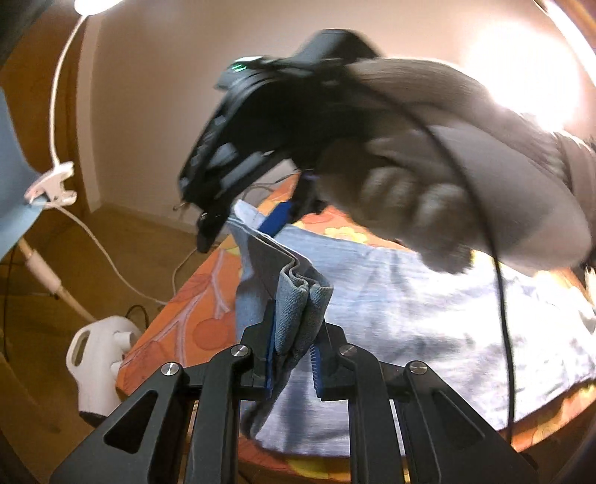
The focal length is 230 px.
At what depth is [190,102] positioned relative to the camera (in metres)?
0.609

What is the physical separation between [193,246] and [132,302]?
330 mm

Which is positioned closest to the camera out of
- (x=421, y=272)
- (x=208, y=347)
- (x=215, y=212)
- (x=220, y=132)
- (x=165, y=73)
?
(x=220, y=132)

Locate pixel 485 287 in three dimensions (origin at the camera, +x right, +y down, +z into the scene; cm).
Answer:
(24.4, 5.0, 21.2)

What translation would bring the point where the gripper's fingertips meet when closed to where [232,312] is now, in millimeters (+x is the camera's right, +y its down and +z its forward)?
(-59, 27, 82)

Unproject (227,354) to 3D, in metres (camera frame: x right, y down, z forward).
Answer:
(-0.024, 0.038, 0.074)

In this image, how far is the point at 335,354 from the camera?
0.246 feet

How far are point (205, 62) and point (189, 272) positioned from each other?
2.328 feet

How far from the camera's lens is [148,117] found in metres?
0.667

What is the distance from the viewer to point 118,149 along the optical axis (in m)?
0.783

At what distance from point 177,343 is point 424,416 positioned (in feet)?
0.654

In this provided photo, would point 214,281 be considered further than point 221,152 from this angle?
Yes

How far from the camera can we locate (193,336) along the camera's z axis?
18.6 cm

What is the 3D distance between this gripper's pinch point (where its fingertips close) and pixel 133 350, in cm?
16.4

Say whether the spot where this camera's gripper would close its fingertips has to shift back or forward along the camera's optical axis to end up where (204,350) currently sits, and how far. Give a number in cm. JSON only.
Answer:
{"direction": "forward", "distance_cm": 4.6}

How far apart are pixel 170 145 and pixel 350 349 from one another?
904 mm

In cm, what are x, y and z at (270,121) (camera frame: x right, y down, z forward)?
(-1.0, -5.7, 9.1)

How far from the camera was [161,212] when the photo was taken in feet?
2.927

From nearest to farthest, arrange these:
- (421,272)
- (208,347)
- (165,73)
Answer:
(208,347)
(421,272)
(165,73)

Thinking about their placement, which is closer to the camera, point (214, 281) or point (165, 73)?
point (214, 281)

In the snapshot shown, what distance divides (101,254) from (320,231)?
92.5 cm

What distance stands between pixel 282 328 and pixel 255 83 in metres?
0.102

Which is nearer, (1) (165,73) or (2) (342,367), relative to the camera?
(2) (342,367)

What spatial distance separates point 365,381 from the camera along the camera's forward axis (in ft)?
0.194

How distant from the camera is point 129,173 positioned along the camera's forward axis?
2.748 feet

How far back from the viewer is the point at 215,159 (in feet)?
0.339

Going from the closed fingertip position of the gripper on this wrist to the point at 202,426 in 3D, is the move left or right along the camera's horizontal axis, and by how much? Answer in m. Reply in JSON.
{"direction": "left", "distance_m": 0.023}
